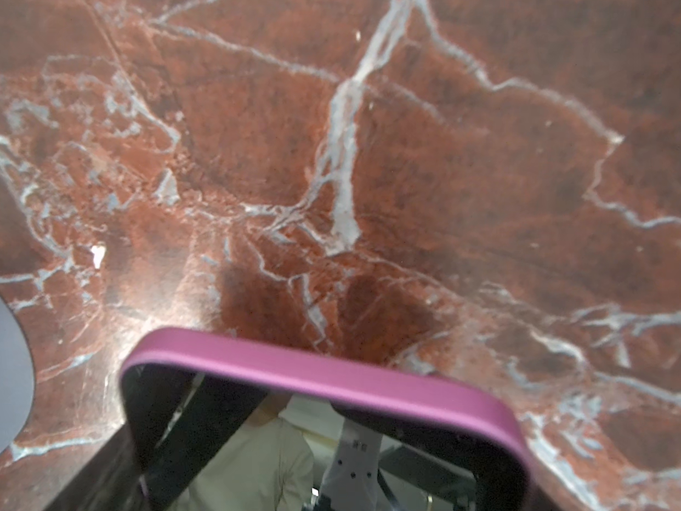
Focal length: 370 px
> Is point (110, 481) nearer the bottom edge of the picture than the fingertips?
Yes.
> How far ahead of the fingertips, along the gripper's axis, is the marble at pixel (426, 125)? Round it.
3 centimeters.
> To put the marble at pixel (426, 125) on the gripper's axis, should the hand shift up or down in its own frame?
Up.
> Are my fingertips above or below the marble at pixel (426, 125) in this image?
Below.
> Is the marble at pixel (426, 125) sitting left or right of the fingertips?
Right.
